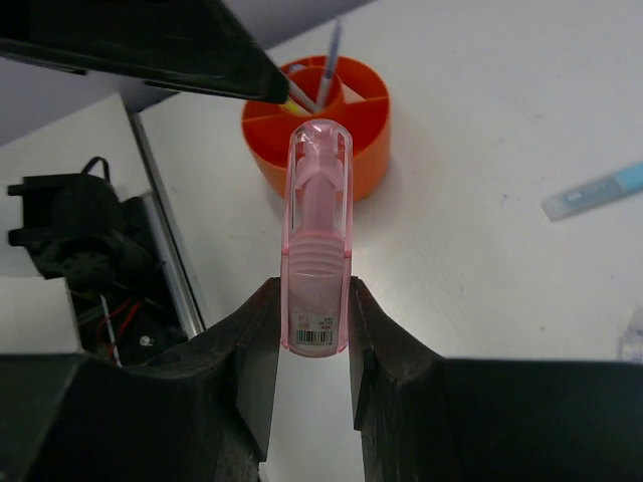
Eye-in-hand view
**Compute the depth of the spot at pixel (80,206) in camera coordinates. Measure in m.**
Around 0.321 m.

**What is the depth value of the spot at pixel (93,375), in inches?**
Around 1.4 in.

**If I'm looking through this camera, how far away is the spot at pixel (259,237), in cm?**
Around 44.1 cm.

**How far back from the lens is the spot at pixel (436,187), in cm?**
Around 43.4 cm.

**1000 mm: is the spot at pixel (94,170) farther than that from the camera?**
No.

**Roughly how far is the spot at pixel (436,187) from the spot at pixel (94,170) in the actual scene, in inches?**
Around 16.9 in.

